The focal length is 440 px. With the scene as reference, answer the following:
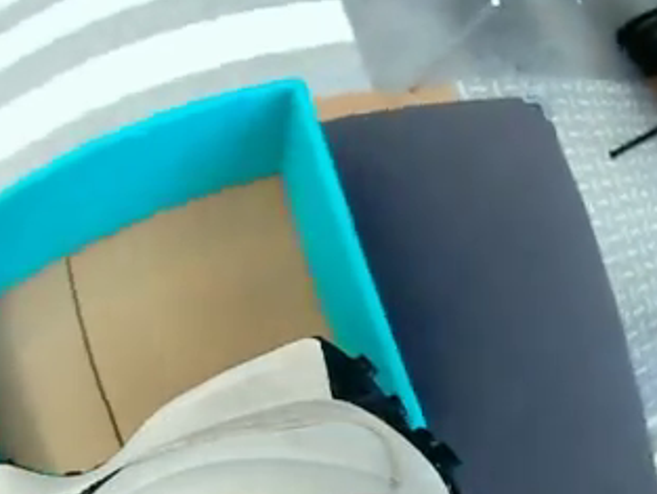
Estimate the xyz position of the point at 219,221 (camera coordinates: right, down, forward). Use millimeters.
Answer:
(-96, -25, 382)

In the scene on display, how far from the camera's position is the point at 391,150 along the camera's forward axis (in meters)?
0.434

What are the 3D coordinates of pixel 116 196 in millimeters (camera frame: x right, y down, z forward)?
(-164, -47, 313)

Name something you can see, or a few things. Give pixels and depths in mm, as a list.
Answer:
- shoebox (97, 192): 294 mm

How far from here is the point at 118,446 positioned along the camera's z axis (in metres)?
0.324

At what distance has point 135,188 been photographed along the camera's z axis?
1.040 feet

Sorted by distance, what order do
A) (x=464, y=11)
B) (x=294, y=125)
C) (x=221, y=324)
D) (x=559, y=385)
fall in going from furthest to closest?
1. (x=464, y=11)
2. (x=559, y=385)
3. (x=221, y=324)
4. (x=294, y=125)

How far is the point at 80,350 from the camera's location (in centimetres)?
34.0

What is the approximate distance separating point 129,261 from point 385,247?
233mm

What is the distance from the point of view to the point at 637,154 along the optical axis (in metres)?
1.496

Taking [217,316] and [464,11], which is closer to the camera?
[217,316]

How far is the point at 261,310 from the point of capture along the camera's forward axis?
36.9cm

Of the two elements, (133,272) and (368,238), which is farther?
(368,238)

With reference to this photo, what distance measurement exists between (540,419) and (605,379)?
102 millimetres

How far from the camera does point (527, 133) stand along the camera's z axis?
1.532 feet

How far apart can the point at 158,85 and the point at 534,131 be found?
47.05 inches

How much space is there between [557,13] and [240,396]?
212.3cm

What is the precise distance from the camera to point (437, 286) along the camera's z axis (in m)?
0.403
